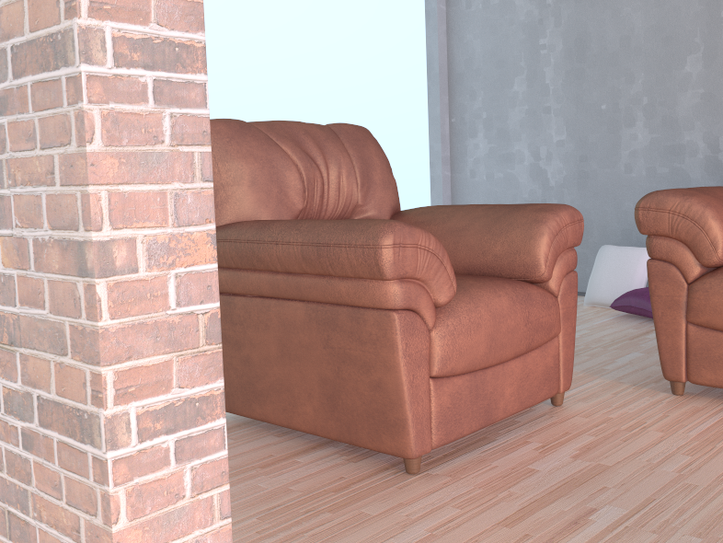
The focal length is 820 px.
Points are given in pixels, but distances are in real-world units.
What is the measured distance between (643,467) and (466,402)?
46 centimetres

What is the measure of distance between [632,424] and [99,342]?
65.4 inches

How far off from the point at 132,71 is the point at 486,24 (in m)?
4.13

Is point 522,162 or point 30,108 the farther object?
point 522,162

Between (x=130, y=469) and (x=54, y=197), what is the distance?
398mm

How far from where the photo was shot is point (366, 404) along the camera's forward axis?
2.01 m

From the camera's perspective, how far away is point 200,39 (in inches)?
47.7

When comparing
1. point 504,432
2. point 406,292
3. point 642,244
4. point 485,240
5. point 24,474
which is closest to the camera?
point 24,474

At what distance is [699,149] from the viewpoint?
162 inches

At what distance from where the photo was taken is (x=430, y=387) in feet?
6.56

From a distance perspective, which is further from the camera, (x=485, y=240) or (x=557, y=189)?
(x=557, y=189)

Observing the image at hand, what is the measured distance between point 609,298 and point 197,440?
3292 mm

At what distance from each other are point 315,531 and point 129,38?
1.06 metres

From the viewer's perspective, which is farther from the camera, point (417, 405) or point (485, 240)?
point (485, 240)

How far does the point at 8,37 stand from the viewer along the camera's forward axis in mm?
1220

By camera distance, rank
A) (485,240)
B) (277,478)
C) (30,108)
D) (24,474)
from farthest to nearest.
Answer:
1. (485,240)
2. (277,478)
3. (24,474)
4. (30,108)

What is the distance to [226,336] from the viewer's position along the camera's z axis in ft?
7.68

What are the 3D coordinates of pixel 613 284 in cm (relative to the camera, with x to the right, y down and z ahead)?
(130, 7, 417)

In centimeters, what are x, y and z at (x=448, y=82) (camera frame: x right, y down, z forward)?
(56, -121, 517)

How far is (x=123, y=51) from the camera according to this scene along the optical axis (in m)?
1.13

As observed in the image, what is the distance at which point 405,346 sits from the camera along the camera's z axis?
191cm

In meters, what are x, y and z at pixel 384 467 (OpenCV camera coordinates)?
(0.06, 0.49, 2.06)

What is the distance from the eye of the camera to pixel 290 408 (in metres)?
2.23
